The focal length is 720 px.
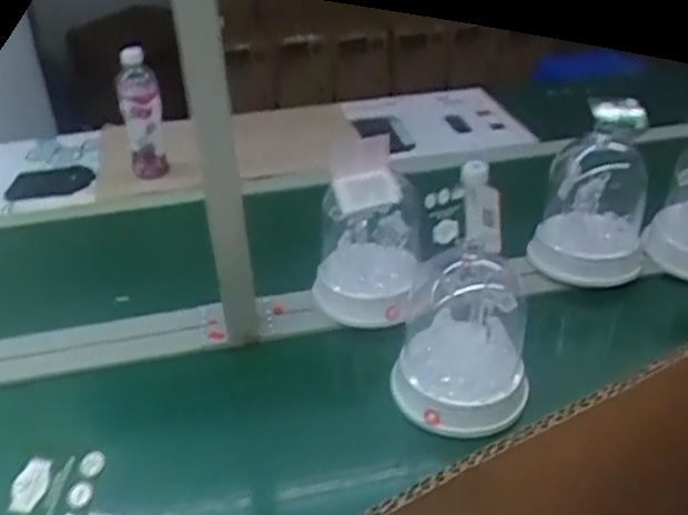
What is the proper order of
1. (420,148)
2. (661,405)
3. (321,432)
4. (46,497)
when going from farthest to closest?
(420,148) > (321,432) > (46,497) > (661,405)

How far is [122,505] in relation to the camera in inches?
43.83

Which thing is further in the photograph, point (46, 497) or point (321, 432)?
point (321, 432)

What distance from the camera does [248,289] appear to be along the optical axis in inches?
35.11

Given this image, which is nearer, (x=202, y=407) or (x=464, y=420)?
(x=464, y=420)

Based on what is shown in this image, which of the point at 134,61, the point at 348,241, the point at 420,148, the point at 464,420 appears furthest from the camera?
the point at 420,148

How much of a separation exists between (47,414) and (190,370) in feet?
0.71

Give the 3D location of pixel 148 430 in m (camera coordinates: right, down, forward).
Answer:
(-0.284, 0.250, 1.048)

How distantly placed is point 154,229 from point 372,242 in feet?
1.10

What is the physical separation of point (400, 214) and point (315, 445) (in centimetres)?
38.2

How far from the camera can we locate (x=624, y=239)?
107.7 cm

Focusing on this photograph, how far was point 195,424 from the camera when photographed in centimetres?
105.4

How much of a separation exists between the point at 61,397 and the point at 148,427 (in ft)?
0.42

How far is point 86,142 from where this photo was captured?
4.915ft

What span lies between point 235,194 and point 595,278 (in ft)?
1.60

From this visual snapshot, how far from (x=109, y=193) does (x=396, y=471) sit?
791 millimetres

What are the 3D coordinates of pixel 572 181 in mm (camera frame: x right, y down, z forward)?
(317, -106, 1004)

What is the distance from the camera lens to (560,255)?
3.204 ft

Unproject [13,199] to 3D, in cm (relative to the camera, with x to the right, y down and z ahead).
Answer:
(-57.5, -10.2, 126.0)

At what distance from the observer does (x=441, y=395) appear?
0.79m

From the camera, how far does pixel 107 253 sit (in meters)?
1.14

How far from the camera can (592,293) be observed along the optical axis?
97.2 cm

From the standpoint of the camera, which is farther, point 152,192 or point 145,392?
point 152,192
